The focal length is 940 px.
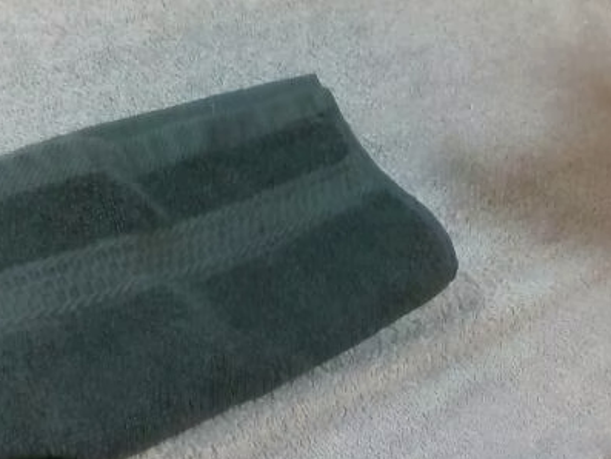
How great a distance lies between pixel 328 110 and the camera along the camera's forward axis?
20.34 inches

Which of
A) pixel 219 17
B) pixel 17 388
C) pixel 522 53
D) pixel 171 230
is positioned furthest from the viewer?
pixel 522 53

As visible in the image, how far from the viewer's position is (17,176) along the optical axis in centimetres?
41.9

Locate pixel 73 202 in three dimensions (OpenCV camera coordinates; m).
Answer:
(-0.102, -0.012, 0.424)

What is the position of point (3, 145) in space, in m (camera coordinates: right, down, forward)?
(-0.132, -0.036, 0.425)

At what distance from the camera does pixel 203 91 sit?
489 millimetres

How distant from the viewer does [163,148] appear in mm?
458

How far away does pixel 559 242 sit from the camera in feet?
1.826

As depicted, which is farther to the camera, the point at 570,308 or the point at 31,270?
the point at 570,308

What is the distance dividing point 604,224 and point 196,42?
0.897ft

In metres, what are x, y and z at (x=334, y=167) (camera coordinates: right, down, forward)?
(0.015, -0.033, 0.496)

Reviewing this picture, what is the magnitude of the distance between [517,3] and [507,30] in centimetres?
3.2

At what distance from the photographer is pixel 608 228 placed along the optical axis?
1.911ft

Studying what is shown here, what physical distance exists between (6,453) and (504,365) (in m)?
0.257

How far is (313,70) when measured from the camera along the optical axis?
1.746 feet

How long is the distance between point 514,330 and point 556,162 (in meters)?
0.134

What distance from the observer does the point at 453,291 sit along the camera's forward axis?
1.643 ft

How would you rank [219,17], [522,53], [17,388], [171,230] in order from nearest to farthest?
1. [17,388]
2. [171,230]
3. [219,17]
4. [522,53]

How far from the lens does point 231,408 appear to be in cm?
41.0

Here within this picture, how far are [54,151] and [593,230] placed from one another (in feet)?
1.068

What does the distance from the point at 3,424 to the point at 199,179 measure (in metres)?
0.151

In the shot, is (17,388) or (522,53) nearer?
(17,388)

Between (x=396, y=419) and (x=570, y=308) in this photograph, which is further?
(x=570, y=308)
